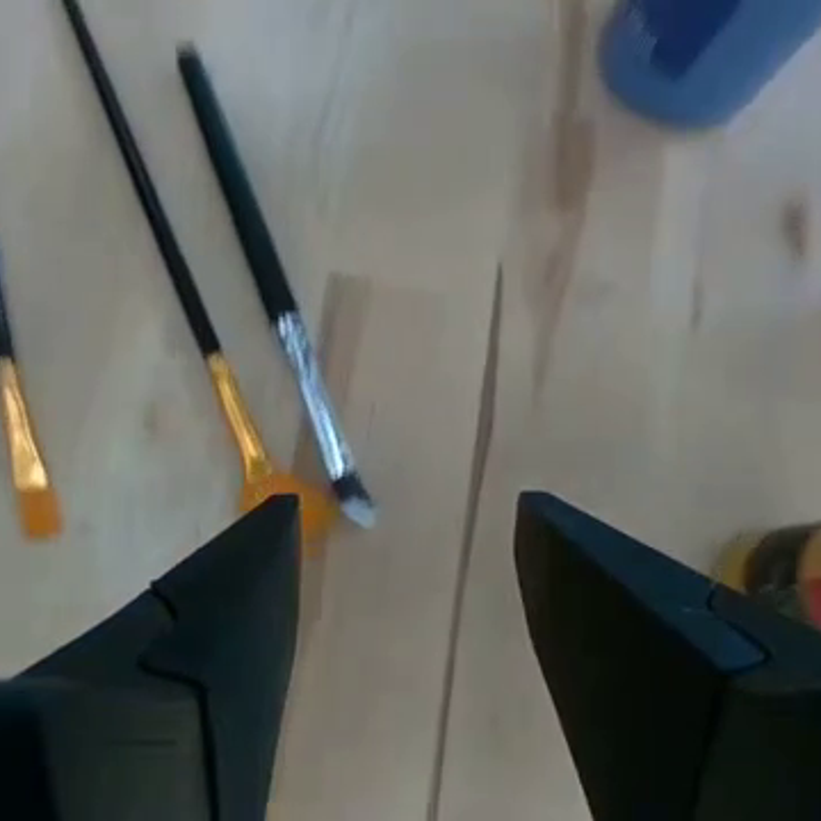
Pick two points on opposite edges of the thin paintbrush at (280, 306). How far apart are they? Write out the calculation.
Real span ~ 13.8 cm
Edges: (182, 48), (364, 526)
Apparent span = sqrt((364 - 182)**2 + (526 - 48)**2) = 511 px
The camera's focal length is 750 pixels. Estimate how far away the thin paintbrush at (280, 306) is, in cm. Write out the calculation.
Distance from the camera = focal length * real span / apparent span = 750 * 13.8 / 511 = 20.3 cm
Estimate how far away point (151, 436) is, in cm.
17.8
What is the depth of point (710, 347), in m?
0.199
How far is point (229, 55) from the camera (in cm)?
20.7
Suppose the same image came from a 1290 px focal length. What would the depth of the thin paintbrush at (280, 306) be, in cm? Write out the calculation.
Distance from the camera = focal length * real span / apparent span = 1290 * 13.8 / 511 = 34.8 cm
